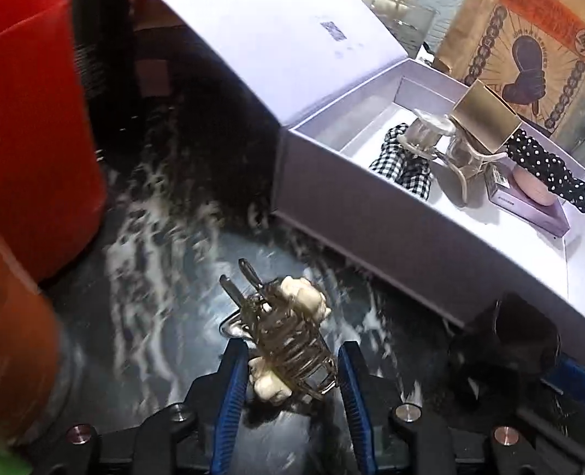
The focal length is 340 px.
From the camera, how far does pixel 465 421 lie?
13.4 cm

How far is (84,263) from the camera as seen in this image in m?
0.158

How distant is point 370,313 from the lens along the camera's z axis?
0.549 feet

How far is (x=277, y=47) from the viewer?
0.561ft

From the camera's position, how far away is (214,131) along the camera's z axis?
247 mm

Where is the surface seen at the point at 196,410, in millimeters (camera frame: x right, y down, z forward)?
(-25, 44, 76)

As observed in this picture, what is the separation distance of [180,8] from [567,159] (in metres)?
0.350

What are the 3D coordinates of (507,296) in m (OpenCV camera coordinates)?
(0.102, 0.026, 0.134)

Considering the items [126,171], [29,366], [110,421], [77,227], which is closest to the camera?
[29,366]

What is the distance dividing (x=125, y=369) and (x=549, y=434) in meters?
0.178

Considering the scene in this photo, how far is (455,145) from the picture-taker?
22.0 centimetres

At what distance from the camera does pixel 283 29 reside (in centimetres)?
18.0

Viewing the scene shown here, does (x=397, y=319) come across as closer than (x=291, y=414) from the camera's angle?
No

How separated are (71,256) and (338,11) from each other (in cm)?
26.2

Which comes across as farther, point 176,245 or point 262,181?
point 262,181

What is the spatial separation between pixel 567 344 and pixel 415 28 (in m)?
0.403

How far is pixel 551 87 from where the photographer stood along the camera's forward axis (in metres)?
0.253

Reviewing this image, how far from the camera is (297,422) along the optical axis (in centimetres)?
12.7

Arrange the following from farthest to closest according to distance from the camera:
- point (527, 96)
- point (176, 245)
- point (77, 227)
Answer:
point (527, 96), point (176, 245), point (77, 227)

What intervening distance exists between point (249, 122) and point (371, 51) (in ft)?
0.379

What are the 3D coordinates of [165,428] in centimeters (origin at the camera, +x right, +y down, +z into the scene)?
(-3.1, 4.6, 6.7)

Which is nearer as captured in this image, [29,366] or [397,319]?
[29,366]

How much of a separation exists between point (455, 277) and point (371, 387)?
0.091 m
